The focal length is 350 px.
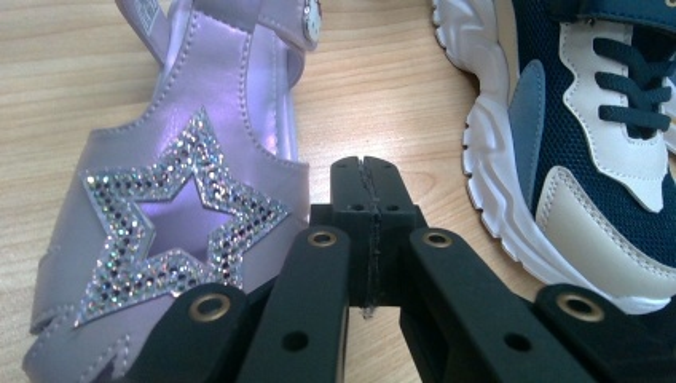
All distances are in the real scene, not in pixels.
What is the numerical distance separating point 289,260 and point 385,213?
2.6 cm

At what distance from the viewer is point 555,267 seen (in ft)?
0.467

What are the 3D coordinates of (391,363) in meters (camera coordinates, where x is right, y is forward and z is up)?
(0.020, 0.128, -0.064)

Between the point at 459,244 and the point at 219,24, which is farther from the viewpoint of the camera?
the point at 219,24

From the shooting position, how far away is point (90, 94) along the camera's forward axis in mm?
134

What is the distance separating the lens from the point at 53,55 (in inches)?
5.36

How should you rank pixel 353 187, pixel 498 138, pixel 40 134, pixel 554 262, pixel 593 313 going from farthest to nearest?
pixel 498 138 > pixel 554 262 > pixel 40 134 > pixel 353 187 > pixel 593 313

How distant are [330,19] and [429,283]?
0.178 m

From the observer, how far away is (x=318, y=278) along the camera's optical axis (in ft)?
0.210

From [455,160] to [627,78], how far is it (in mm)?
76

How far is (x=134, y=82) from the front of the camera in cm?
14.2

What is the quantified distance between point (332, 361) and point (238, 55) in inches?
3.50

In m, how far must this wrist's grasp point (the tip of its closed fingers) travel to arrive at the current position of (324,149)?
0.054

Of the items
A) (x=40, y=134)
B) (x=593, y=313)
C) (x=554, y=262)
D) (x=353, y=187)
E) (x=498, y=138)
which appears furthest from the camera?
(x=498, y=138)

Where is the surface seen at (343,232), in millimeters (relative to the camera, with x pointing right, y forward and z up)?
(1, 79, -9)

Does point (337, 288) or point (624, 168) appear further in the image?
point (624, 168)

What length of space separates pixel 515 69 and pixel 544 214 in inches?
2.96

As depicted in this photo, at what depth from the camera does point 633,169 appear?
140 mm

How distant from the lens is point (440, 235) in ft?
0.256

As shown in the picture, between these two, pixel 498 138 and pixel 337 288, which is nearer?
pixel 337 288

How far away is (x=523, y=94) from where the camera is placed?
15.8 centimetres

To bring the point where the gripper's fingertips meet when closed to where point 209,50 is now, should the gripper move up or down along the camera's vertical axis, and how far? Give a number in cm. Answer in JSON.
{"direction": "up", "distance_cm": 3.6}

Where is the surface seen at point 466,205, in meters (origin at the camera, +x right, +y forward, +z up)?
(0.064, 0.172, -0.007)

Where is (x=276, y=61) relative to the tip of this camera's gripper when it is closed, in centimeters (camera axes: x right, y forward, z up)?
(-2.4, 0.4, 3.7)

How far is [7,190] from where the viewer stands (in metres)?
0.112

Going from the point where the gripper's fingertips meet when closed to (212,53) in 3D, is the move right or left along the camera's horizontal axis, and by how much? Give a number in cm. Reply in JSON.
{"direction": "left", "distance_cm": 4.1}

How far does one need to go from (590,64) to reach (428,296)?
0.447 feet
